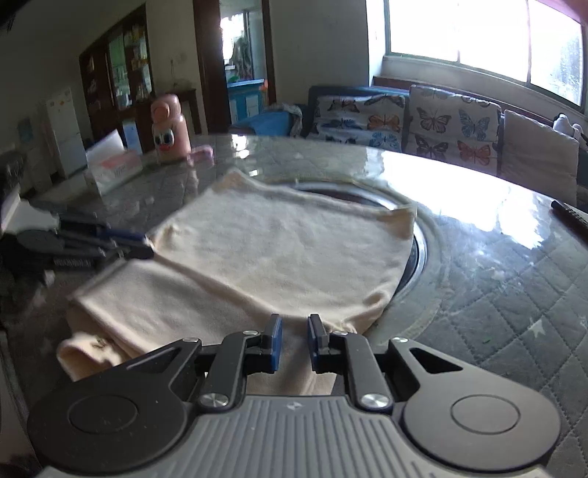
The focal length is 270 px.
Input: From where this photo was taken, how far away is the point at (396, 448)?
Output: Approx. 4.1 cm
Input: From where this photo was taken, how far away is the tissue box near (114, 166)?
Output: Approx. 46.4 cm
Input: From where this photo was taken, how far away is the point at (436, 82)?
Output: Approx. 179.4 cm
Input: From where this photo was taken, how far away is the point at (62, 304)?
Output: Approx. 22.5 cm
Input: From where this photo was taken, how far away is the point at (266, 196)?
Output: Approx. 38.0 cm
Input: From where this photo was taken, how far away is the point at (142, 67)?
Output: Approx. 248.4 cm
